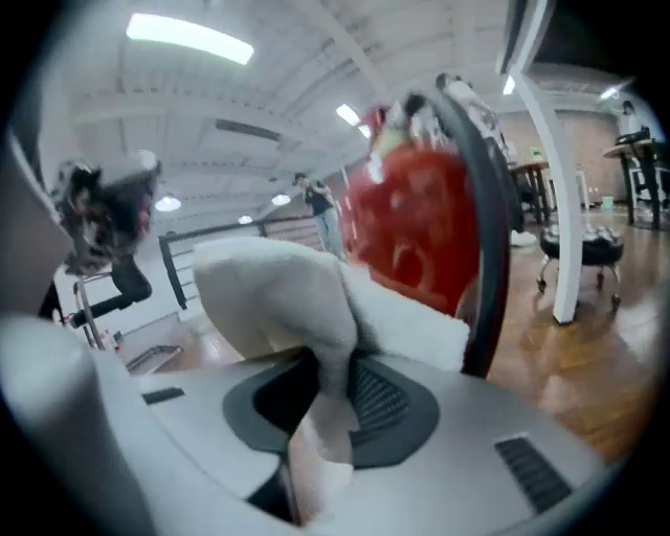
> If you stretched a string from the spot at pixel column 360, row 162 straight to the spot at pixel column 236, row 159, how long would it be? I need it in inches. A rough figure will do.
about 131 inches
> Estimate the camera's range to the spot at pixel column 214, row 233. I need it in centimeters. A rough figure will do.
about 185 centimeters
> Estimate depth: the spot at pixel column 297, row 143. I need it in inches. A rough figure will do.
about 133 inches
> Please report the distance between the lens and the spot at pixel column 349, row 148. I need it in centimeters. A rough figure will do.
about 363 centimeters
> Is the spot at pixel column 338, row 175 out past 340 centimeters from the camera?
yes
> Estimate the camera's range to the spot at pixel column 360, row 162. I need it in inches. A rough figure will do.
about 156 inches
